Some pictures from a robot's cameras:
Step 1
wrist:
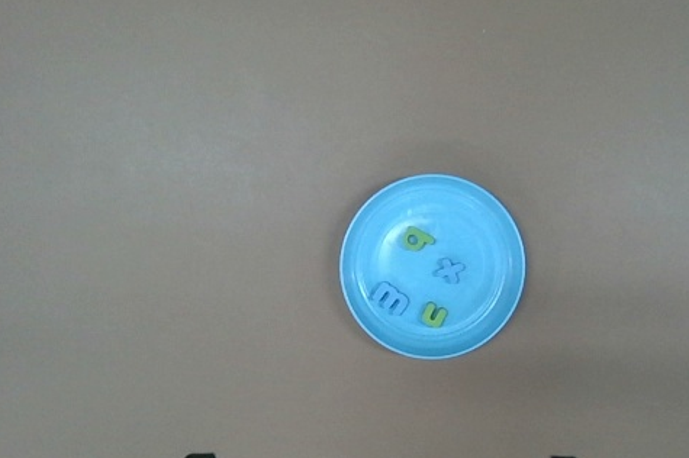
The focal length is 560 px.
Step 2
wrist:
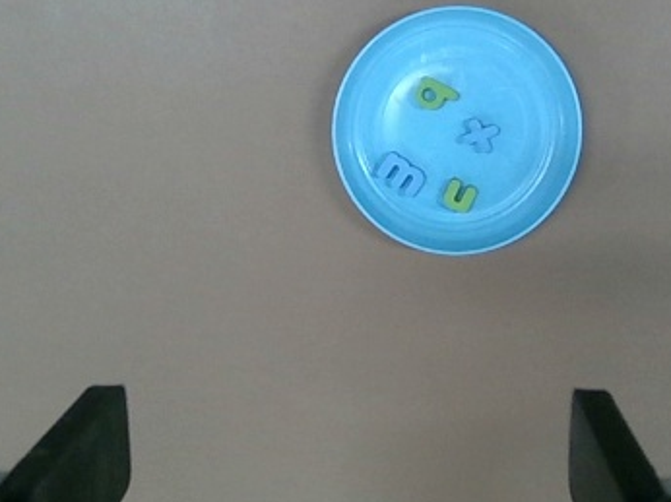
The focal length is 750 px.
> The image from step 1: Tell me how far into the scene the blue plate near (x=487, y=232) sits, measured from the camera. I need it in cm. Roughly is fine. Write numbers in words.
Sixty-two centimetres.
